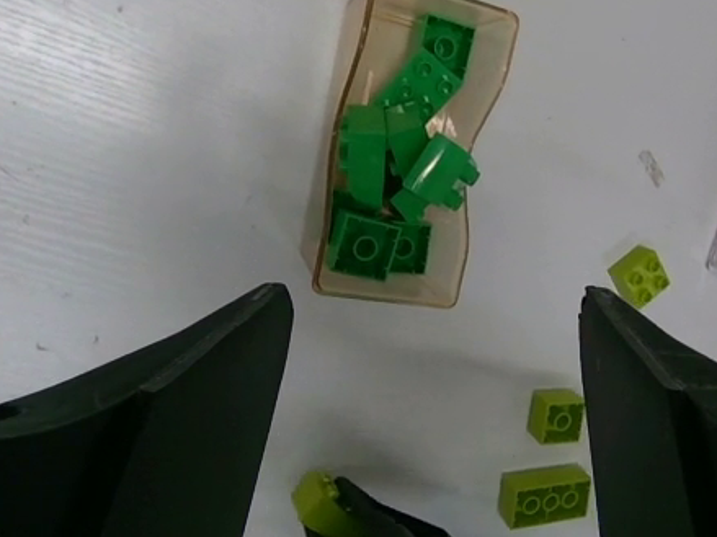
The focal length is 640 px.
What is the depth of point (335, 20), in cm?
35.8
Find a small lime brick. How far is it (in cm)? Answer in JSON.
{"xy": [637, 273], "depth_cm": 44.9}
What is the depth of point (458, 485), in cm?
45.1
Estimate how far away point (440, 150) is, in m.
0.329
